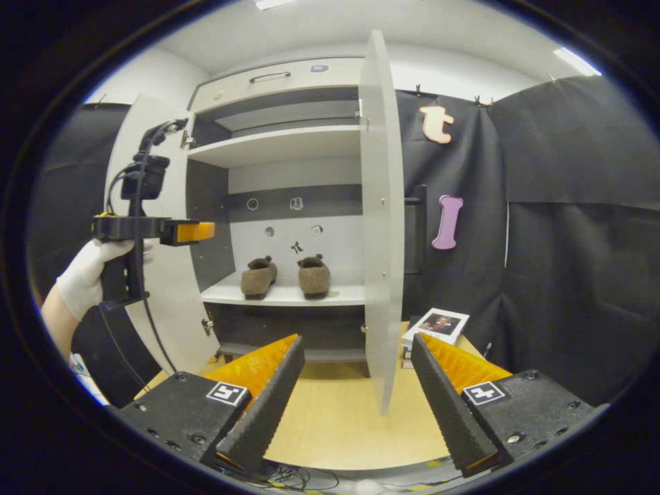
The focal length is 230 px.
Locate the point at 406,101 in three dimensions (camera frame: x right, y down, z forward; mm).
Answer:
(383, -912, 888)

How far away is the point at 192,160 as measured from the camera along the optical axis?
48.7 centimetres

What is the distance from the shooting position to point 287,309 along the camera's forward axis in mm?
798

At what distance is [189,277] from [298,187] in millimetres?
489

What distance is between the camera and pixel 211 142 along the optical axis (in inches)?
21.77

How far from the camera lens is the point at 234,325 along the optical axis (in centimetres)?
67.7

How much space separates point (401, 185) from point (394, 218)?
40 millimetres

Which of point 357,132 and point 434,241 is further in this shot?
point 434,241

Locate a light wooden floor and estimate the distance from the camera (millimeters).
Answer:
(334, 412), 415 millimeters

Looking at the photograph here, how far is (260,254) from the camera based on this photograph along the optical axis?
0.789m

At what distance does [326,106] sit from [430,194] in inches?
26.72

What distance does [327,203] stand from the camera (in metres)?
0.752

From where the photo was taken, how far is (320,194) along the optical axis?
74.8 centimetres

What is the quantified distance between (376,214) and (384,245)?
0.228ft

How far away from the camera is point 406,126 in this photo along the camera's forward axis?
3.012ft

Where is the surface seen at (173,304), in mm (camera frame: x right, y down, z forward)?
(-371, 144, 400)

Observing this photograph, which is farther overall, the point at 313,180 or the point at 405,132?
the point at 405,132

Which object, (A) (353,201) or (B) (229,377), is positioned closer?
(B) (229,377)
